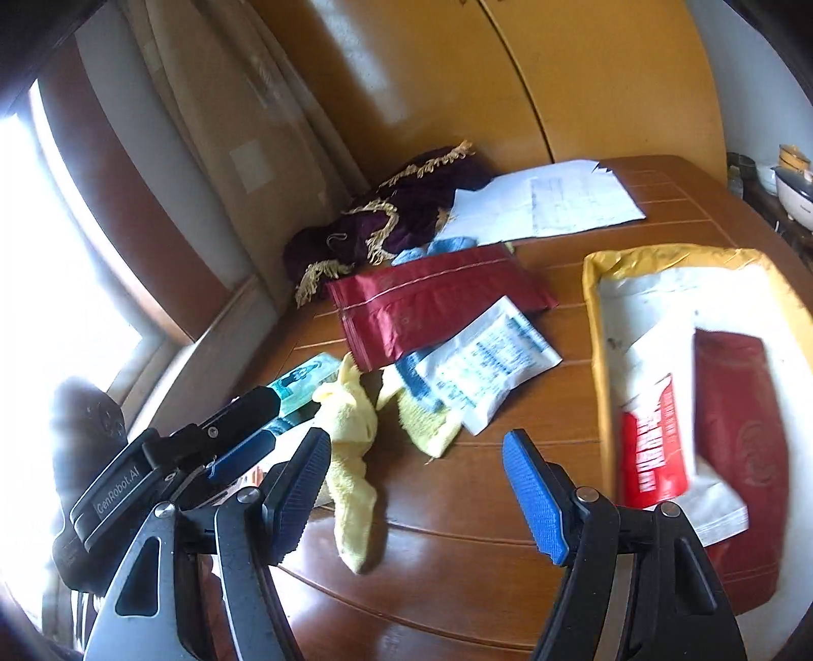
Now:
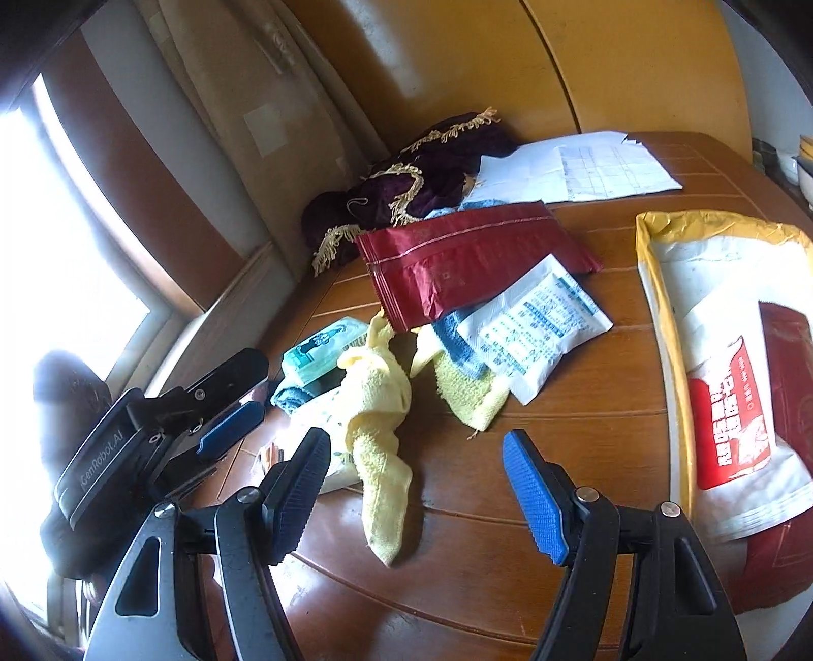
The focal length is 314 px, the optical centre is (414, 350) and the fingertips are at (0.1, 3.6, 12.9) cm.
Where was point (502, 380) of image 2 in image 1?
[455, 413]
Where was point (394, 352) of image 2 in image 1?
[364, 386]
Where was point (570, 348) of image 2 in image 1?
[518, 384]
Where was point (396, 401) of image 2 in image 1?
[362, 432]
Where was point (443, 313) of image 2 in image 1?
[403, 354]
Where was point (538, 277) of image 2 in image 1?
[491, 318]
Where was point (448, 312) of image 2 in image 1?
[408, 353]
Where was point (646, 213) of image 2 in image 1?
[596, 253]
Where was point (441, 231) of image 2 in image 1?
[404, 278]
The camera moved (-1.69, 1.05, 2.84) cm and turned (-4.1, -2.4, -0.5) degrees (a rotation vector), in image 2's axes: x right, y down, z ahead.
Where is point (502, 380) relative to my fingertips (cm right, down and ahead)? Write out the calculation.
Match in image 1: (455, 413)
Lens distortion: small
Without the rotation = (455, 413) rotated by (4.1, 2.4, 0.5) degrees = (467, 391)
Shift in x = 467 - 502 = -35 px
Pixels from centre = 467 - 414 = 53 px
Depth = (focal length × move right - pixels from centre × move ahead) / shift = (314 × (-1.69) - 53 × 2.84) / (-35) = (-530.66 - 150.52) / (-35) = -681.18 / (-35) = 19.5 cm
Right of the camera = (x - centre x) × depth / focal length = (502 - 414) × 19.5 / 314 = 5.5 cm
Down from the camera = (y - centre y) × depth / focal length = (380 - 350) × 19.5 / 314 = 1.9 cm
From the fingertips = (right, down, depth) - fingertips = (5.5, 1.9, 19.5) - (0.1, 3.6, 12.9) = (5.4, -1.7, 6.6) cm
If I closed now, would that point be between the fingertips? no
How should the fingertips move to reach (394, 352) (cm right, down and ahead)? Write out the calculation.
Match in image 1: (364, 386)
Lens distortion: small
Without the rotation = (364, 386) rotated by (4.1, 2.4, 0.5) degrees = (377, 363)
Shift in x = 377 - 394 = -17 px
Pixels from centre = 377 - 414 = -37 px
Depth = (focal length × move right - pixels from centre × move ahead) / shift = (314 × (-1.69) - (-37) × 2.84) / (-17) = (-530.66 - (-105.08)) / (-17) = -425.58 / (-17) = 25.0 cm
Right of the camera = (x - centre x) × depth / focal length = (394 - 414) × 25.0 / 314 = -1.6 cm
Down from the camera = (y - centre y) × depth / focal length = (352 - 350) × 25.0 / 314 = 0.2 cm
From the fingertips = (right, down, depth) - fingertips = (-1.6, 0.2, 25.0) - (0.1, 3.6, 12.9) = (-1.7, -3.4, 12.1) cm
If I closed now, would that point be between the fingertips? no
